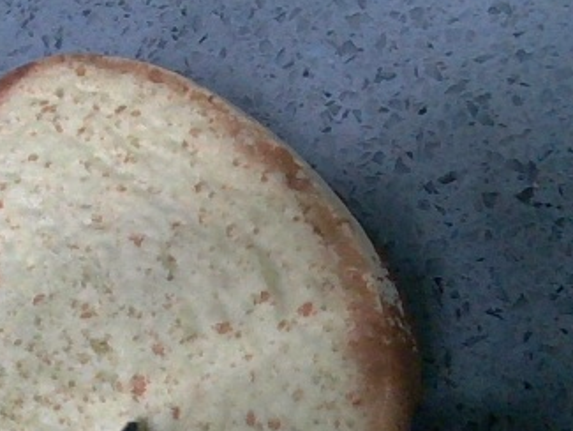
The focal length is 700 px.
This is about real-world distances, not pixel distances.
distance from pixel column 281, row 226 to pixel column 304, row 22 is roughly 0.059 m
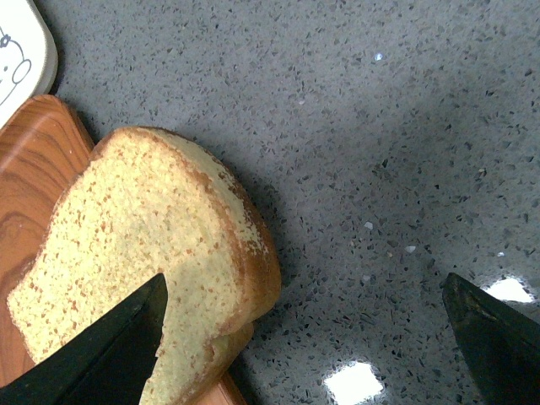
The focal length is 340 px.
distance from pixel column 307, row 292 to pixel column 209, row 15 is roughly 0.150 m
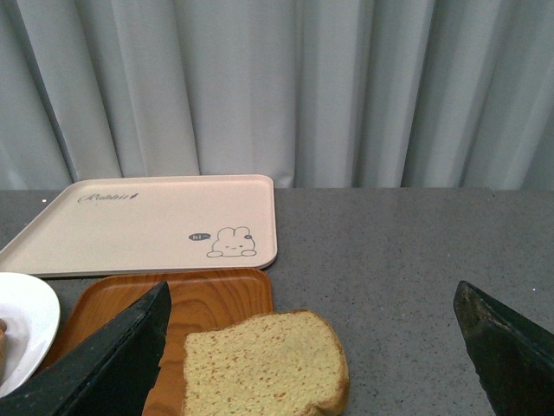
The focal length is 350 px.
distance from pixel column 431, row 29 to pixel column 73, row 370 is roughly 0.649 m
